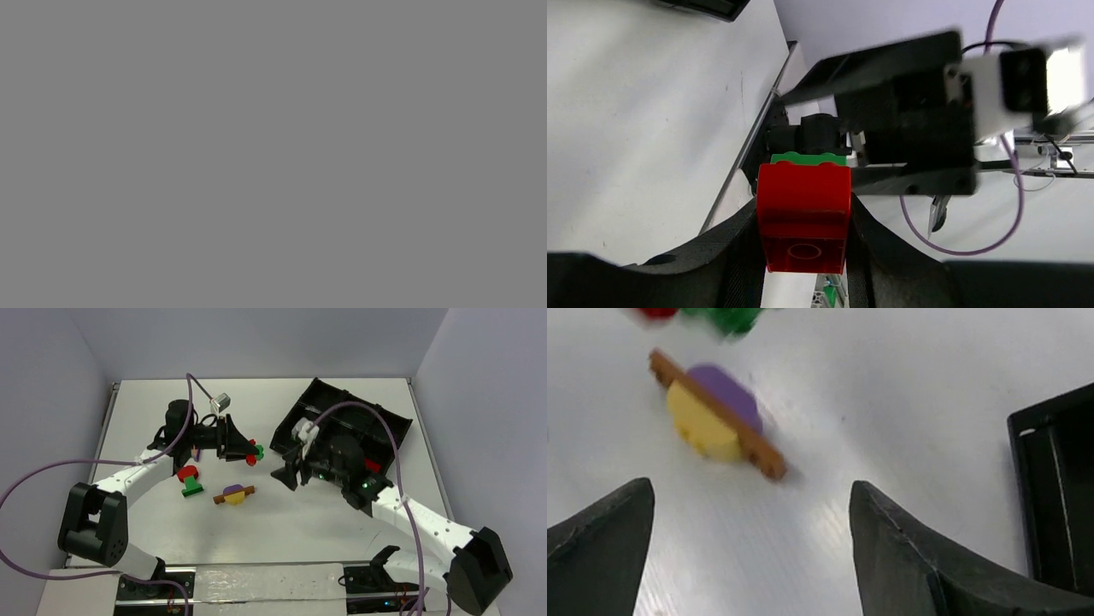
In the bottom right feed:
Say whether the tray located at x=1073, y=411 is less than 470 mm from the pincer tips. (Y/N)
Y
